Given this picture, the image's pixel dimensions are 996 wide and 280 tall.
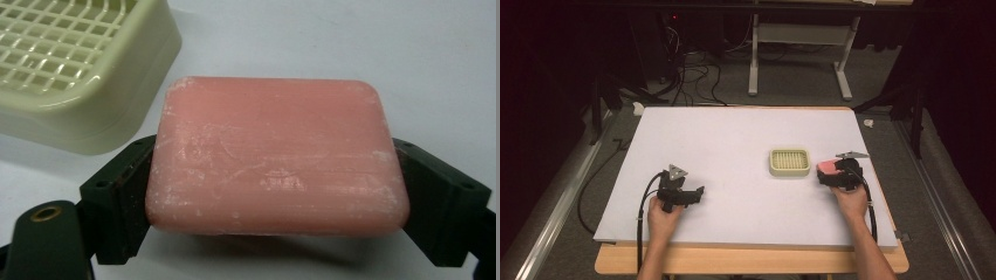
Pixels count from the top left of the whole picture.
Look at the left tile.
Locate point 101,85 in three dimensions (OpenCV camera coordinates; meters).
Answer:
(-0.052, -0.019, 0.090)

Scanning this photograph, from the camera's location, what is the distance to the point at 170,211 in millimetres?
61

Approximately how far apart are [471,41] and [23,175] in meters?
0.23

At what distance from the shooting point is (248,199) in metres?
0.06

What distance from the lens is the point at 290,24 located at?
146 mm

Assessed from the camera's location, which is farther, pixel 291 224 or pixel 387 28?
pixel 387 28

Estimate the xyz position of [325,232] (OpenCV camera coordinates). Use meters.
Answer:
(0.019, 0.023, 0.062)

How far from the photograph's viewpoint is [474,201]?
6.0cm

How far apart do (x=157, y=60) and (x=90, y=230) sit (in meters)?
0.08

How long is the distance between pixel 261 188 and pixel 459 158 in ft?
0.33

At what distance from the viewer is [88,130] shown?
0.10 m

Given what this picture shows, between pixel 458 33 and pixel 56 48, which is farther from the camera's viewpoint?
pixel 458 33

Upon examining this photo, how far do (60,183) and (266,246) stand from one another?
89 mm

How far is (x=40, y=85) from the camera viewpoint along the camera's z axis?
0.11 m

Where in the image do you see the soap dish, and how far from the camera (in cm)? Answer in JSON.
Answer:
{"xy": [76, 64], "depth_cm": 11.3}

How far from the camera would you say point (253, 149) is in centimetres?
6.8

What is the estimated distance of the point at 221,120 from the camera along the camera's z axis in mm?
73
